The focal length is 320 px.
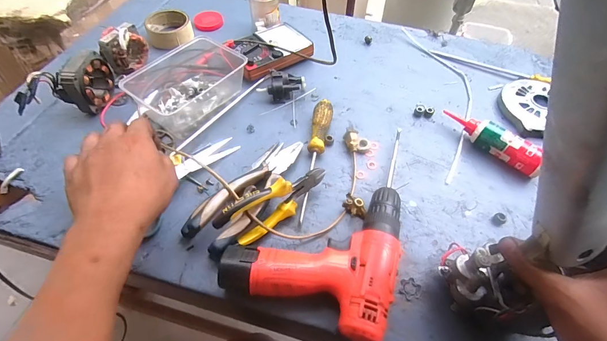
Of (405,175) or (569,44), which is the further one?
(405,175)

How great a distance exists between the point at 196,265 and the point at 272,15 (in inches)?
19.80

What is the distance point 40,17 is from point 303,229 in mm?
667

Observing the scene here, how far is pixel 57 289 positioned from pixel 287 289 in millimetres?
198

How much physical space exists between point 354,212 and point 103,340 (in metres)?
0.294

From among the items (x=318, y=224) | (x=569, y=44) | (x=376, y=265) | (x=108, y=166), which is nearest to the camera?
(x=569, y=44)

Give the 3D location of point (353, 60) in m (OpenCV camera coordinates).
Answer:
(0.103, -0.226, 0.647)

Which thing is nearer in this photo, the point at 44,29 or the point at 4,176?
the point at 4,176

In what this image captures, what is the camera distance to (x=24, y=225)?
437mm

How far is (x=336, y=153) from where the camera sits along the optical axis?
50.6 centimetres

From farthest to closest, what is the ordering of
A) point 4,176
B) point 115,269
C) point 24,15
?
point 24,15
point 4,176
point 115,269

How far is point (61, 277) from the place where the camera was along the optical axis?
247mm

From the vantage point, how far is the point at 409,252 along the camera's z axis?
1.366 feet

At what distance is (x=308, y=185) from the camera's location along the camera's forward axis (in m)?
0.439

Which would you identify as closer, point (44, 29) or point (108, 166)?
point (108, 166)

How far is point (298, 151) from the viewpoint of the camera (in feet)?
1.607

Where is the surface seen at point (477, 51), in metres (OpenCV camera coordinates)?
(0.373, -0.255, 0.668)

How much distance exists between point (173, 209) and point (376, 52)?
49.5cm

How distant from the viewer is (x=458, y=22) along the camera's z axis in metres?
1.388

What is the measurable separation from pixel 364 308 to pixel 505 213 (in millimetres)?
266

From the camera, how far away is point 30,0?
0.667m

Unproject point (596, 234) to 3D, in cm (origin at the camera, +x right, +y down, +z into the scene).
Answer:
(24.5, 5.3, 26.3)

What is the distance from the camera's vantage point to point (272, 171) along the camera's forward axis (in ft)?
1.529
